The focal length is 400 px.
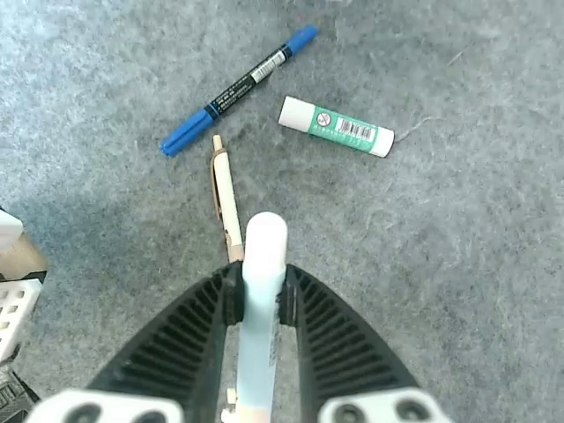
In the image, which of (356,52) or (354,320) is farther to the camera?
(356,52)

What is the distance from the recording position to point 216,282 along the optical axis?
122 mm

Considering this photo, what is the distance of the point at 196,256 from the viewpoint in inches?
10.98

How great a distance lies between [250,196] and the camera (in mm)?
284

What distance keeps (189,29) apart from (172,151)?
9.2 cm

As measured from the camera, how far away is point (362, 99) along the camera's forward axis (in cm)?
29.6

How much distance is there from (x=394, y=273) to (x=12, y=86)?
0.984 feet

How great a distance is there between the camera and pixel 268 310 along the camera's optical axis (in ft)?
0.423

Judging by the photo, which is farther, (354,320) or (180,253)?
(180,253)

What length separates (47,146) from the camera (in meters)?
0.274

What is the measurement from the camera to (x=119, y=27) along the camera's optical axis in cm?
28.4

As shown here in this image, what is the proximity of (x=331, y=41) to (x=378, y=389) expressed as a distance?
0.885 feet

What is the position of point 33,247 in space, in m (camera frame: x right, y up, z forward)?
(-0.169, -0.023, 0.263)

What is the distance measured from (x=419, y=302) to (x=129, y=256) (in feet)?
0.689

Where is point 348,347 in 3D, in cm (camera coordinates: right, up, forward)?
(1.4, -3.3, 9.6)

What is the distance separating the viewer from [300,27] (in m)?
0.295

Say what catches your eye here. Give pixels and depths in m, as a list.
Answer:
- beige pen [226,196]: 0.274 m
- pale blue pen [263,264]: 0.124 m
- blue marker [238,88]: 0.279 m
- green-and-white glue stick [337,126]: 0.275 m
